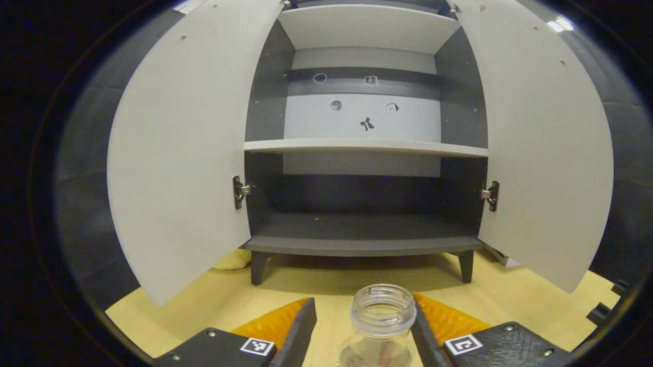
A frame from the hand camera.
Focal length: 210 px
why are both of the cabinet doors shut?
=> they aren't, both are wide open
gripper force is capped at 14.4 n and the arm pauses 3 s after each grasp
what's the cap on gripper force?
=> the gripper force is capped at 14.4 n.
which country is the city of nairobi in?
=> kenya
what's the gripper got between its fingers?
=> a clear jar
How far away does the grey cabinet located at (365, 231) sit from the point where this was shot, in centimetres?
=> 43.7
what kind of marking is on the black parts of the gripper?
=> there are square black and white tags on them.
